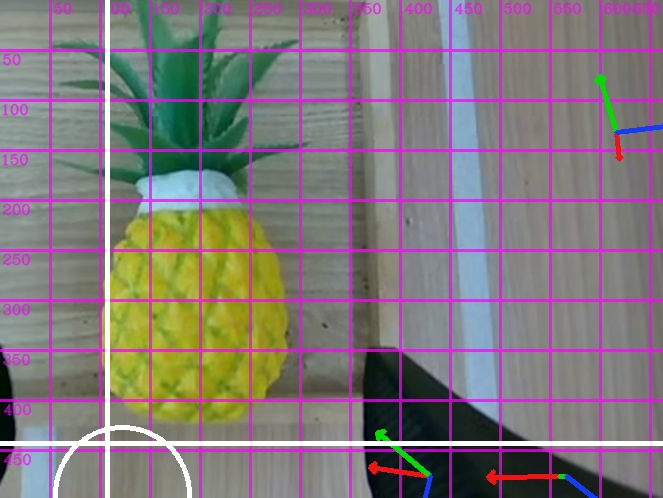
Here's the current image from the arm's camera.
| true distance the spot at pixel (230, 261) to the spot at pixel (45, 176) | 9.4 cm |
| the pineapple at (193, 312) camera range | 17.3 cm |
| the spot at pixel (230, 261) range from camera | 17.9 cm |
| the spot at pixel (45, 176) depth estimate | 22.4 cm |
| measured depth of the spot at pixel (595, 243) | 26.6 cm |
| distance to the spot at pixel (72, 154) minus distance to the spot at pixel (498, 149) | -3.6 cm |
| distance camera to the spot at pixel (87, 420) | 20.6 cm |
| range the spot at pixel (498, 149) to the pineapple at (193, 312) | 14.9 cm |
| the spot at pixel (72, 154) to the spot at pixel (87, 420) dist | 9.5 cm |
